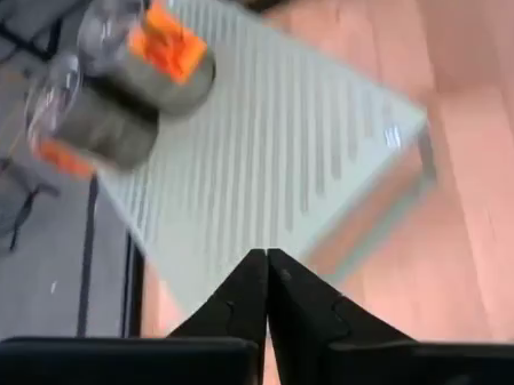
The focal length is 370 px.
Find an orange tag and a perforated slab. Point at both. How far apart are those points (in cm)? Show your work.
Orange tag: at (163, 41), depth ≈ 26.7 cm
Perforated slab: at (267, 163), depth ≈ 27.8 cm
Offset across the image ≈ 11.6 cm
Depth offset = 27.8 - 26.7 = 1.1 cm
Total distance = sqrt(offset across the image^2 + depth offset^2) = sqrt(11.6^2 + 1.1^2) = 11.7 cm
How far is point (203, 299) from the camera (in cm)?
27.7
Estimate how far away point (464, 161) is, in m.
0.32
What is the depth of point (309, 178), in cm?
25.5
